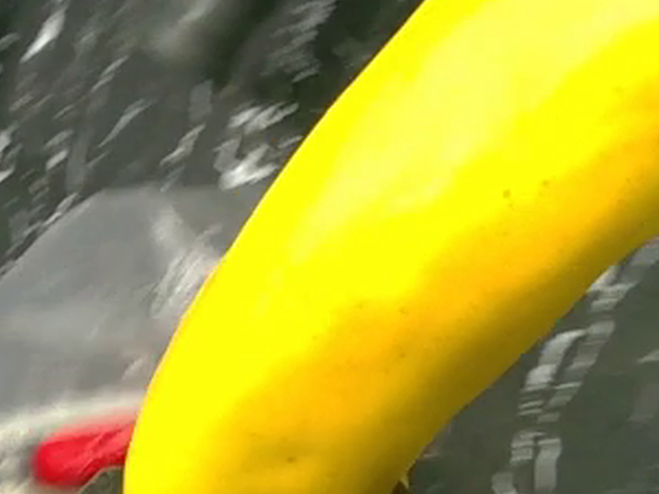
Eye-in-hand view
depth check: the point at (121,253) beyond the point at (433,218)? True or false? Answer: true
What distance is the point at (137,233) from the camera at? A rough figure will do. Answer: The estimated depth of the point at (137,233) from the camera is 492mm.
How far from the camera would you say the point at (152,99) is? A rough figure will do. Answer: Looking through the camera, the point at (152,99) is about 516mm away.
The point at (40,80) is how far from the camera? A rough figure will do. Answer: Along the camera's viewing axis, the point at (40,80) is 570mm out.
I'd like to know the distance between the point at (433,218) and the point at (40,80). A rough figure will do. Answer: Taking depth into account, the point at (433,218) and the point at (40,80) are 519mm apart.
300mm — is the point at (53,88) closer than that to the camera? True or false? Answer: false
